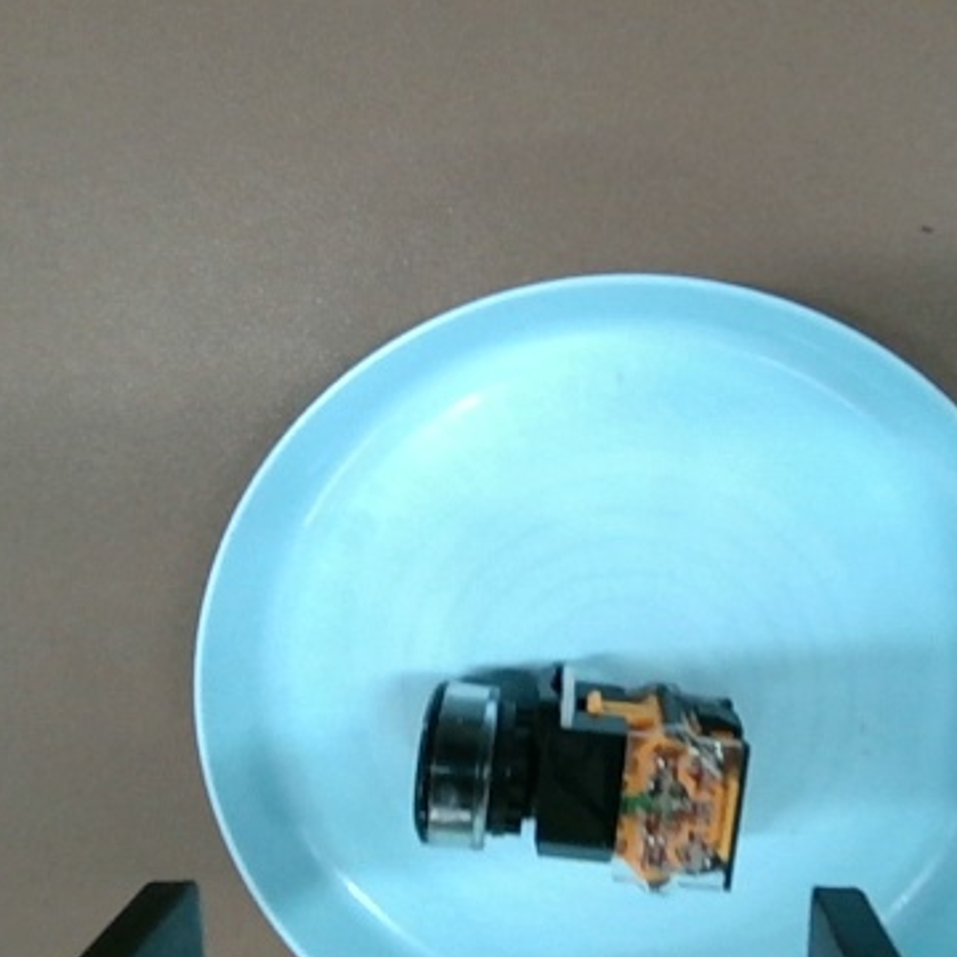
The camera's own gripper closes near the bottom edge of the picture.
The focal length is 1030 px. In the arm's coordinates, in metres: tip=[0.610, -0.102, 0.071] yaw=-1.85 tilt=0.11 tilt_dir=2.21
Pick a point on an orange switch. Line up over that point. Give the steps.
Orange switch: pixel (583, 788)
Spot straight below the gripper: (533, 818)
Error right in the picture ~ 0.009 m
Error up in the picture ~ 0.007 m
Picture right, in the arm's axes = (cos(yaw), sin(yaw)) = (cos(-1.85), sin(-1.85)) = (-0.276, -0.961)
Picture up, in the arm's axes = (-sin(yaw), cos(yaw)) = (0.961, -0.276)
Move = error right * picture right + error up * picture up = 0.009 * (-0.276, -0.961) + 0.007 * (0.961, -0.276) = (0.004, -0.011) m
New position = tip + move = (0.610, -0.102) + (0.004, -0.011) = (0.614, -0.113) m
Length of the move = sqrt(0.004**2 + (-0.011)**2) = 0.012 m
Lined up already (within 0.02 m)? 0.012 < 0.02, so yes
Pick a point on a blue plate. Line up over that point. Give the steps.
Blue plate: pixel (509, 466)
Spot straight below the gripper: (533, 818)
Error right in the picture ~ -0.007 m
Error up in the picture ~ 0.070 m
Picture right, in the arm's axes = (cos(yaw), sin(yaw)) = (cos(-1.85), sin(-1.85)) = (-0.276, -0.961)
Picture up, in the arm's axes = (-sin(yaw), cos(yaw)) = (0.961, -0.276)
Move = error right * picture right + error up * picture up = -0.007 * (-0.276, -0.961) + 0.070 * (0.961, -0.276) = (0.069, -0.013) m
New position = tip + move = (0.610, -0.102) + (0.069, -0.013) = (0.679, -0.115) m
Length of the move = sqrt(0.069**2 + (-0.013)**2) = 0.070 m
Lined up already (within 0.02 m)? 0.070 >= 0.02, so no
